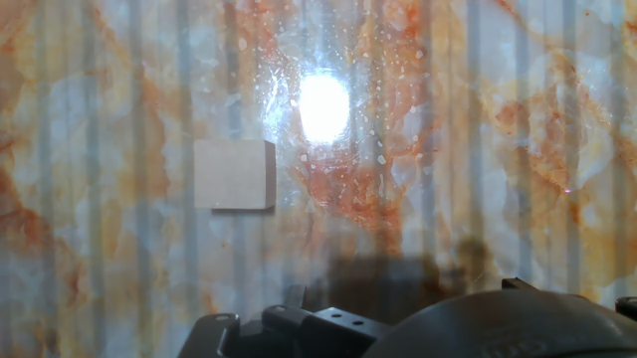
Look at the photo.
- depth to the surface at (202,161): 368 millimeters
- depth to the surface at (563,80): 425 millimeters
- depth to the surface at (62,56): 426 millimeters
